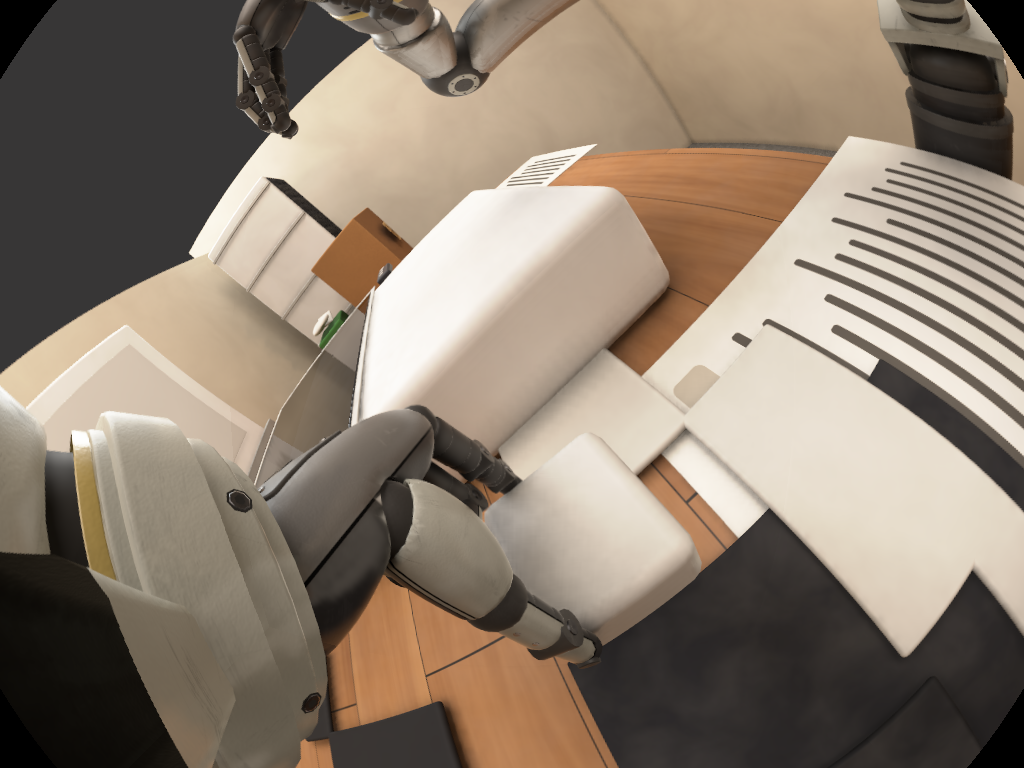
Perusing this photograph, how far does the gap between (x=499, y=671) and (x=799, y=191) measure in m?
0.557

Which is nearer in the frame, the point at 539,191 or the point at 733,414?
the point at 733,414

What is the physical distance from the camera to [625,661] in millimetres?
168

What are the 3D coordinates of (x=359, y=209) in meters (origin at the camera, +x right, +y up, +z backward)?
(-0.821, 0.939, -1.657)

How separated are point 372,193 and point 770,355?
1.976 meters

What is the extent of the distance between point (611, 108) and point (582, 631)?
2.527m

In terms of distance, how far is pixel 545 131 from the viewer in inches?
68.17

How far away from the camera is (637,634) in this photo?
17.6 centimetres

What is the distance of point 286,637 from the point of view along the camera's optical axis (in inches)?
1.19

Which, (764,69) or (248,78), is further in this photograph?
(764,69)

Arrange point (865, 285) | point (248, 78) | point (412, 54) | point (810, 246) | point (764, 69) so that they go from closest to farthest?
point (248, 78)
point (865, 285)
point (810, 246)
point (412, 54)
point (764, 69)

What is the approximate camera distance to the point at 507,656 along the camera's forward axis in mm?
224

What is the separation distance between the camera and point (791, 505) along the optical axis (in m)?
0.154

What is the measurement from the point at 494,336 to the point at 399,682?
35.6 cm

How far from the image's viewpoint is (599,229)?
0.275 meters

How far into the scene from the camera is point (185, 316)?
983 millimetres

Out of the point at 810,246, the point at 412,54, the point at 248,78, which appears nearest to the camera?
the point at 248,78

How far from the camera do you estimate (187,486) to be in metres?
0.028

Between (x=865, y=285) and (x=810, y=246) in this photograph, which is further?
(x=810, y=246)

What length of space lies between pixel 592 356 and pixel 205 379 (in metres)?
1.273

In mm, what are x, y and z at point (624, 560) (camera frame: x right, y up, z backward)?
(40, -63, -114)

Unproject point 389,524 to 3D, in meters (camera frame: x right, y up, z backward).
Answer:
(-0.025, -0.029, -0.068)

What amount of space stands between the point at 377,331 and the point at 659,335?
37.4 cm
